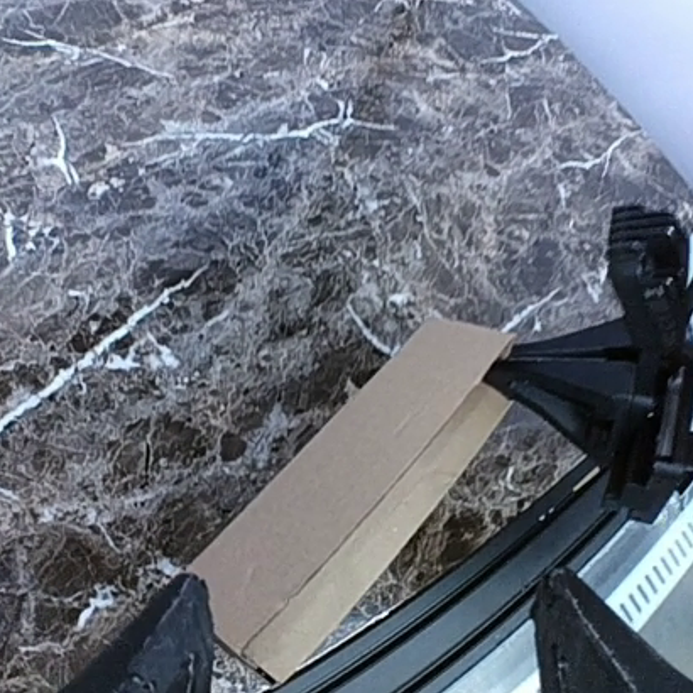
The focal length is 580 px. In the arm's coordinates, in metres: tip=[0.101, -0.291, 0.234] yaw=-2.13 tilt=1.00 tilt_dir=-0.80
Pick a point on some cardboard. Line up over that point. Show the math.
Cardboard: pixel (293, 563)
Where the gripper would land: (268, 606)
Error right in the image ≈ 0.010 m
Error up in the image ≈ 0.018 m
Image right, in the arm's axes = (cos(yaw), sin(yaw)) = (cos(-2.13), sin(-2.13)) = (-0.531, -0.848)
Image up, in the arm's axes = (-sin(yaw), cos(yaw)) = (0.848, -0.531)
Move = error right · image right + error up · image up = 0.010 · (-0.531, -0.848) + 0.018 · (0.848, -0.531) = (0.010, -0.018) m
Target = tip + move = (0.101, -0.291) + (0.010, -0.018) = (0.111, -0.309) m
Distance to move = √(0.010² + (-0.018)²) = 0.021 m
Lined up before the move (within 0.02 m)? 0.021 ≥ 0.02, so no
